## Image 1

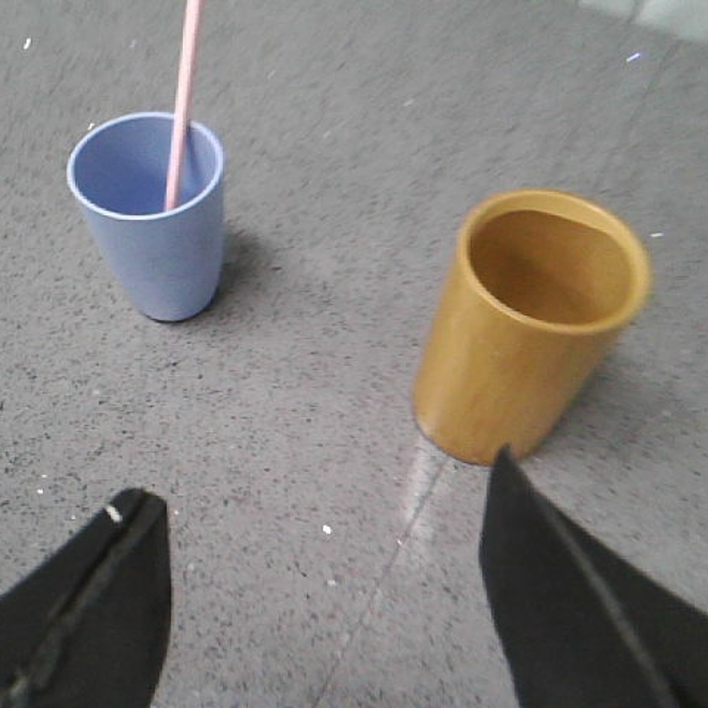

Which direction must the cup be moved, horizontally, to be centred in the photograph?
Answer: left
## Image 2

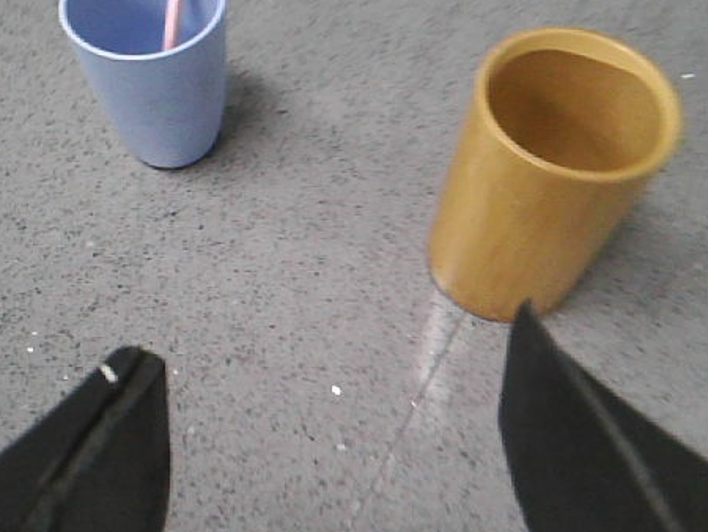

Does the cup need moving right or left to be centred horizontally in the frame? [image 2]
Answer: left
